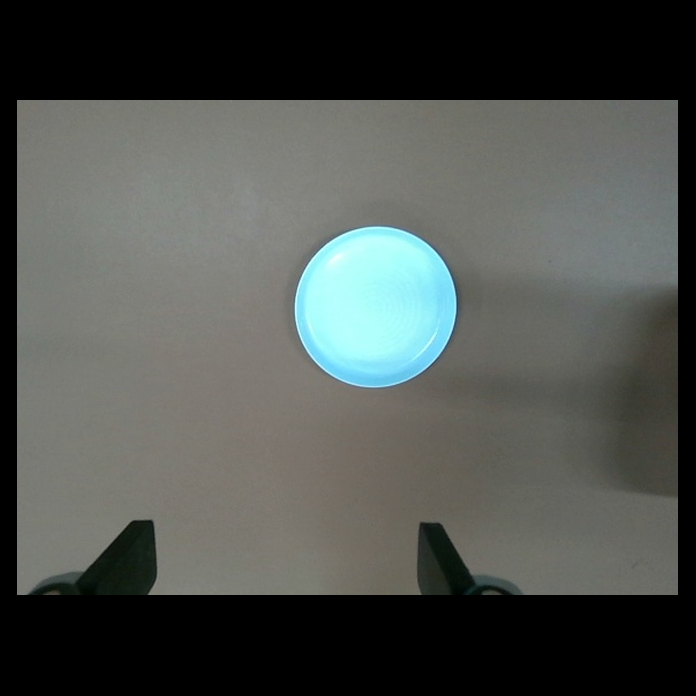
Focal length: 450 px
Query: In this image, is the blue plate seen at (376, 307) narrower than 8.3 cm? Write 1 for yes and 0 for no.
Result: 0
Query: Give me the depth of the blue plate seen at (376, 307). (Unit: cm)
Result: Somewhere near 53.2 cm.
